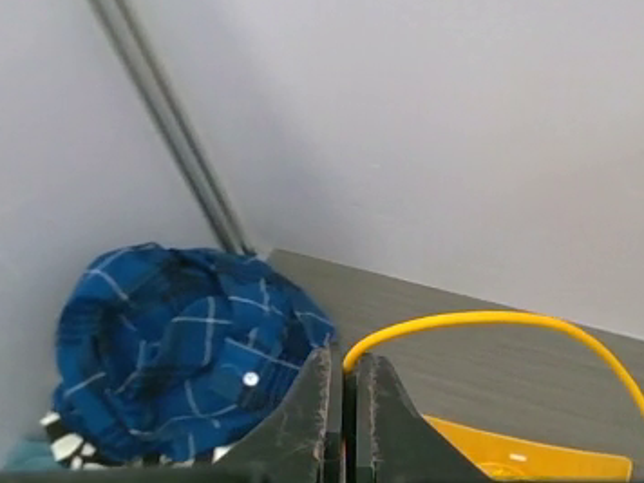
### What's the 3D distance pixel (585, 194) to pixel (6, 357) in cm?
around 57 cm

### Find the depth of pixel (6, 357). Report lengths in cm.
around 71 cm

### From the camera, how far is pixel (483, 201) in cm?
around 66 cm

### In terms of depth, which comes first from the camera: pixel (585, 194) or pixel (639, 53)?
pixel (639, 53)

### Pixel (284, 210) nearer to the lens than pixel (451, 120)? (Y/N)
N

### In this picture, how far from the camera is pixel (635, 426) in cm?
around 61 cm

